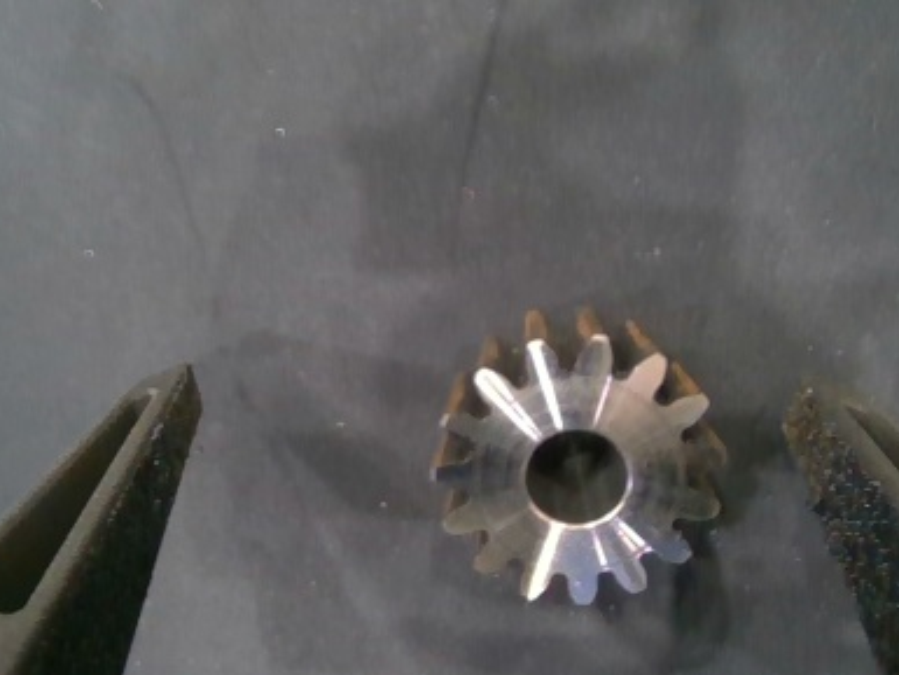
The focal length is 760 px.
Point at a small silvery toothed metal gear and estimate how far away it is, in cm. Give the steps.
Pixel: (580, 454)
Edge pixels: (486, 345), (649, 558)
Size in the image = sqrt((649 - 486)**2 + (558 - 345)**2) = 268 px
Actual size ~ 4.2 cm
Distance = focal length * actual size / size in the image = 760 * 4.2 / 268 = 11.9 cm
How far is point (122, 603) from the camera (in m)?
0.094
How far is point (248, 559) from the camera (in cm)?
14.9
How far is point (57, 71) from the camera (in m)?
0.124
